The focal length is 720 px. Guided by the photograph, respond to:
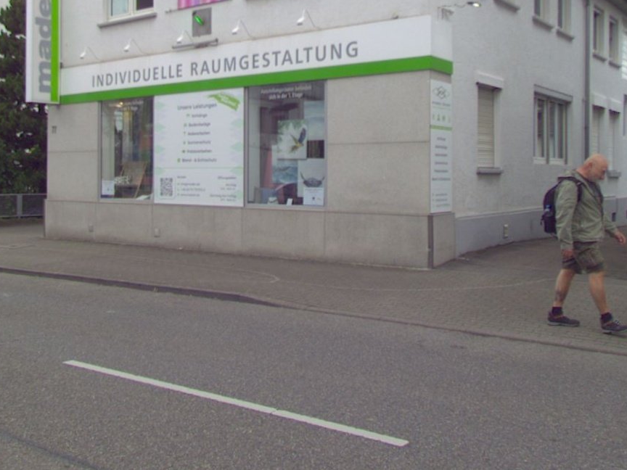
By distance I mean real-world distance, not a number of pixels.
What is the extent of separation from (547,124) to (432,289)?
27.2 feet

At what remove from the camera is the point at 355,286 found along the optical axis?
33.6 ft

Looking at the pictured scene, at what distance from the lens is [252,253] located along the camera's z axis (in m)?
13.1

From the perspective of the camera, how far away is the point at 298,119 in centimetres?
1391

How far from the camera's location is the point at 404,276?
36.2 ft

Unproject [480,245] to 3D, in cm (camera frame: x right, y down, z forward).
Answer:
(281, 15, 1283)

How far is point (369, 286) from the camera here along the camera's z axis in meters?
10.2

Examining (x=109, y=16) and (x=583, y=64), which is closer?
(x=109, y=16)

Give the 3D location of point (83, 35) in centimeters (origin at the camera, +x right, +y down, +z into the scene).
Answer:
(-519, -436, 1561)

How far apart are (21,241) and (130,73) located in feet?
15.9

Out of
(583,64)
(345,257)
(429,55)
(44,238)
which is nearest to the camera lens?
(429,55)

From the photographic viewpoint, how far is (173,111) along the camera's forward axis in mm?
14095

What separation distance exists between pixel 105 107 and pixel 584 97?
1166cm

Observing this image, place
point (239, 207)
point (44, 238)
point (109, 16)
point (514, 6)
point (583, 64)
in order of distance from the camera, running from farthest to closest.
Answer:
point (583, 64) → point (44, 238) → point (109, 16) → point (514, 6) → point (239, 207)

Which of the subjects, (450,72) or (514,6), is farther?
(514,6)

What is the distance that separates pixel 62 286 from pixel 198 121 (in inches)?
178

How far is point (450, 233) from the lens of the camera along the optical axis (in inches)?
457

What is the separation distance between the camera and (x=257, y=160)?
530 inches

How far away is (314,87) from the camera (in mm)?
13715

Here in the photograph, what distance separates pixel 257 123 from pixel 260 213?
171 centimetres

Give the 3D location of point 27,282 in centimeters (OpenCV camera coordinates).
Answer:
(-444, 73, 1093)

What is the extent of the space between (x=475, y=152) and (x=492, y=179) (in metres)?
0.86

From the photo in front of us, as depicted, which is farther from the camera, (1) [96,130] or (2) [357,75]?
(1) [96,130]
